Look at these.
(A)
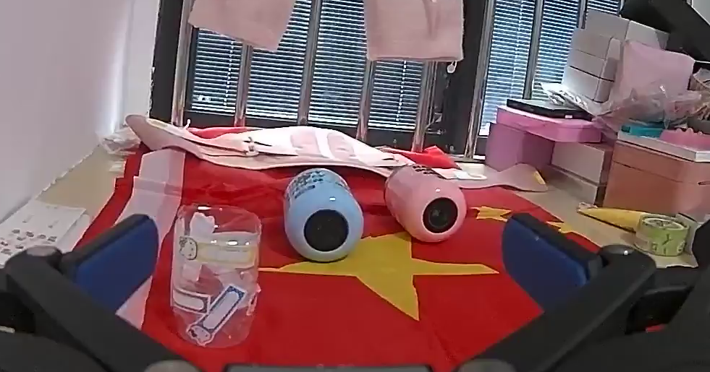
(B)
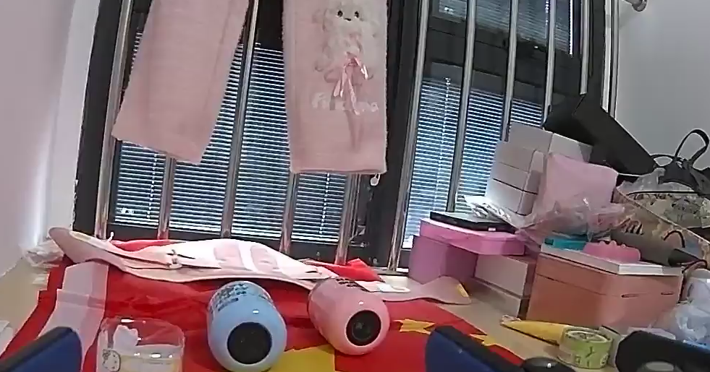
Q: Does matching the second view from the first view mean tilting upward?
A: yes
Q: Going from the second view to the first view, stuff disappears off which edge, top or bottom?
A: top
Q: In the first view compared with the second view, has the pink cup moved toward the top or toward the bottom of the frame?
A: toward the top
